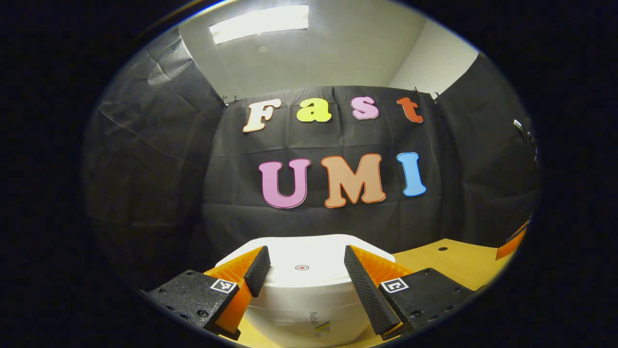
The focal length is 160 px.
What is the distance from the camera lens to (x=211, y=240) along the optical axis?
705mm

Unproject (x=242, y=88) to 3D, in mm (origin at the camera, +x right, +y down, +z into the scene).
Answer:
(-982, -1476, 1779)

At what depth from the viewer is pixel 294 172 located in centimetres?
81.1

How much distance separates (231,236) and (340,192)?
66.6 cm

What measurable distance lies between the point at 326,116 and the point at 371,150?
14.82 inches

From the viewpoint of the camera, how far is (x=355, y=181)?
30.52 inches

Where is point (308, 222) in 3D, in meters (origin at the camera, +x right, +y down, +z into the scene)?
(0.004, 0.268, 0.745)

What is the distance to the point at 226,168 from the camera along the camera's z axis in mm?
837

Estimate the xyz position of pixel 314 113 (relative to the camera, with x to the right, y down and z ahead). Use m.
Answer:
(0.039, -0.456, 0.923)

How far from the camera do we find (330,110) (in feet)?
3.05

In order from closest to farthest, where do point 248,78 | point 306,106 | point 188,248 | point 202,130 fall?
point 188,248 < point 202,130 < point 306,106 < point 248,78

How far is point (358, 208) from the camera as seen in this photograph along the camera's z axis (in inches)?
29.28

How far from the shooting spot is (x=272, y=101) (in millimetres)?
985

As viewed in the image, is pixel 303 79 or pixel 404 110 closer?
pixel 404 110

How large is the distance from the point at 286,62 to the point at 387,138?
1.74 metres

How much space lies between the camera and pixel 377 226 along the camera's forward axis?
2.307 feet

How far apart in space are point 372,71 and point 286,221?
7.975ft

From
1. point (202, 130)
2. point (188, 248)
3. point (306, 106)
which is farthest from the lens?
point (306, 106)

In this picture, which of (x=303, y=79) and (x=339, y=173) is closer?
(x=339, y=173)

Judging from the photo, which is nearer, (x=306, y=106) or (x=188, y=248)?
(x=188, y=248)

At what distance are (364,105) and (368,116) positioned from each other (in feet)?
0.38

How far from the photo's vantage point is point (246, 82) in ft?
5.59

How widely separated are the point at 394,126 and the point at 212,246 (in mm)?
1403
